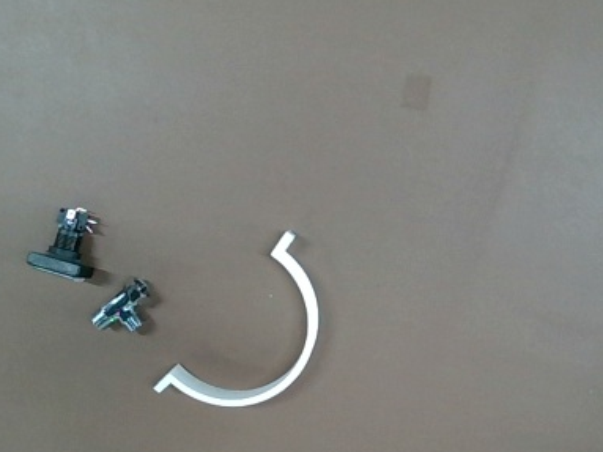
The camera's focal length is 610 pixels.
1. How much distance separates the camera from the point at <526, 161>?
53.3 cm
2. The point at <471, 27> — depth?
53.2 cm
3. what is distance of the point at <458, 150> to the camera
53.8 cm
4. Give me the range from the camera to the point at <529, 84>.
53.0 cm
5. distance camera the point at <559, 274>
53.5 cm
6. the depth at the point at <436, 271>?
54.5 cm
7. Is the separation between the point at <32, 90> and the camera under 30 cm?
Nope
